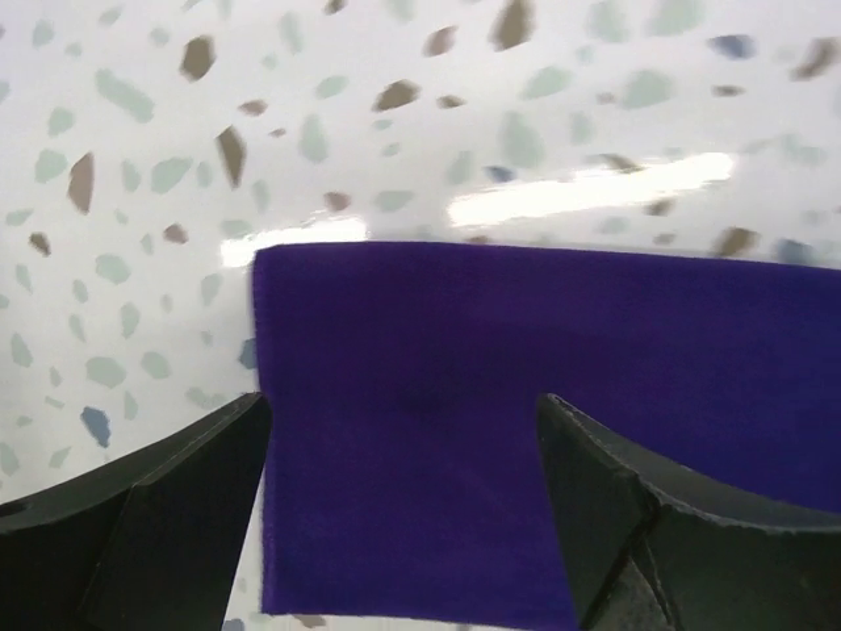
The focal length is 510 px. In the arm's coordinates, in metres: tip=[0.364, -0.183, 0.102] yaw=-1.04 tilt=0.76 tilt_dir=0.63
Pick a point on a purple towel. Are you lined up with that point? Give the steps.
Purple towel: pixel (408, 355)
Where the gripper would land if lowered straight down: (425, 360)
Gap right in the image ≈ -0.008 m
Gap up in the image ≈ 0.001 m
Image right, in the arm's axes = (cos(yaw), sin(yaw)) = (cos(-1.04), sin(-1.04)) = (0.506, -0.862)
Image up, in the arm's axes = (-sin(yaw), cos(yaw)) = (0.862, 0.506)
Move = gap right × image right + gap up × image up = -0.008 × (0.506, -0.862) + 0.001 × (0.862, 0.506) = (-0.003, 0.007) m
New position = tip + move = (0.364, -0.183) + (-0.003, 0.007) = (0.361, -0.176) m
Distance to move = √((-0.003)² + 0.007²) = 0.008 m
Lined up (within 0.02 m)? 0.008 < 0.02, so yes
